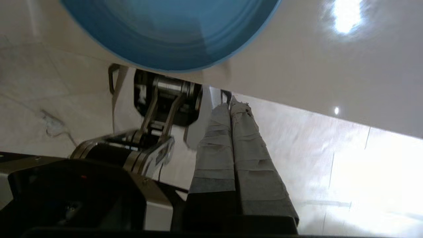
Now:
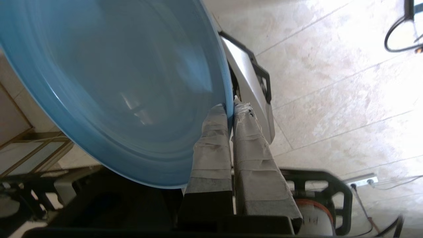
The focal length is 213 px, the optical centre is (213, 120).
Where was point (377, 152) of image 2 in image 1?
[289, 181]
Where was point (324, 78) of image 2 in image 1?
[271, 112]
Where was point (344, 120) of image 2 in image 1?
[275, 150]
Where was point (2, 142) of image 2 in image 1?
out of view
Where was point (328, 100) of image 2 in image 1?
[268, 131]
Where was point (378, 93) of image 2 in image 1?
[305, 137]
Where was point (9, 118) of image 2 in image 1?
out of view
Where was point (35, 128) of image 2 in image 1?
out of view
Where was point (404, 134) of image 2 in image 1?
[311, 172]
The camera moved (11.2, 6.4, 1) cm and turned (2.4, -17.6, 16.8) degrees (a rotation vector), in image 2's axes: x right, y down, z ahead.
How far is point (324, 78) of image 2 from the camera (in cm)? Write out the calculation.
Match in image 1: (271, 112)
Lens distortion: small
Corrected for the turn = (271, 112) rotated by (-2.4, 17.6, -16.8) degrees = (345, 91)
Parallax in x = 345 − 324 = 21 px
Pixels from centre = 345 − 213 = 132 px
Depth = (focal length × move right − pixels from centre × move ahead) / parallax = (213 × 11.2 − 132 × 1) / 21 = (2385.6 − 132) / 21 = 2253.6 / 21 = 107.3 cm
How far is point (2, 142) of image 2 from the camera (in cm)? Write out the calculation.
Match in image 1: out of view, so can't triangulate
Depth by eye ≈ 151.8 cm
